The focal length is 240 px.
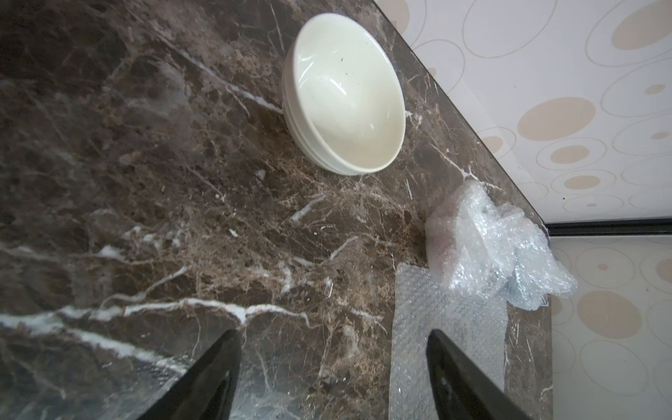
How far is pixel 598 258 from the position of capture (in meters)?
0.64

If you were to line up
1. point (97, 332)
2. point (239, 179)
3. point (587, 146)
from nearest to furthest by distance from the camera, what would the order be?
point (97, 332)
point (239, 179)
point (587, 146)

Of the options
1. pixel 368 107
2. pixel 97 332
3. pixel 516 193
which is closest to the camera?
pixel 97 332

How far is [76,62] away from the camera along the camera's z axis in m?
0.14

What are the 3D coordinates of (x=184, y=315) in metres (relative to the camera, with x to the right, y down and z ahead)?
(-0.098, 0.065, 0.156)

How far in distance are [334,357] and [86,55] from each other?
27.4 centimetres

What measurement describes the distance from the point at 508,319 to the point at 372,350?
37.1cm

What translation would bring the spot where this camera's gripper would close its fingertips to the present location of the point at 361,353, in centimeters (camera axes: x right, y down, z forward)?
(3.0, 8.6, 14.5)

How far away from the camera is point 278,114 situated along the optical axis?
21.2 centimetres

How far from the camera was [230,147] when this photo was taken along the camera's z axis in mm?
184

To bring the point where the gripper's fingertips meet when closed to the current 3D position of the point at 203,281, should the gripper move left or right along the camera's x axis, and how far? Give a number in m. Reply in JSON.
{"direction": "left", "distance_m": 0.090}

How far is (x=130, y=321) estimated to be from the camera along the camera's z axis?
140 millimetres

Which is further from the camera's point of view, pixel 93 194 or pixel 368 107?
pixel 368 107

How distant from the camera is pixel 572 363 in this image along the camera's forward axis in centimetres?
60.0

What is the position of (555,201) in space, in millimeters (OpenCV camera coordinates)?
(596, -21, 629)

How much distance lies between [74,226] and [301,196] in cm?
14.5

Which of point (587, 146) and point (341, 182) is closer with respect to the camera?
point (341, 182)

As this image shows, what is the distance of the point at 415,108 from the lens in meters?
0.34

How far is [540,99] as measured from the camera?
0.41 m

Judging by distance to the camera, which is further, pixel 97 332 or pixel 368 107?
pixel 368 107

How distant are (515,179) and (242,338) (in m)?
0.69

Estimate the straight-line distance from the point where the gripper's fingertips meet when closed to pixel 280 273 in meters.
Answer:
0.11

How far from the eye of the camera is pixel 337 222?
23.8cm

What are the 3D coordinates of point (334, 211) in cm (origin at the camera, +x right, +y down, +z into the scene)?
(0.1, 0.1, 23.7)

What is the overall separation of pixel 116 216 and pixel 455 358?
18.7 centimetres

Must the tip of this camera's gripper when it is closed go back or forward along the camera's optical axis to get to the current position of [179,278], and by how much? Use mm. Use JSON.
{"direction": "forward", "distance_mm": 61}

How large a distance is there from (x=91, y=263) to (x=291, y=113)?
145mm
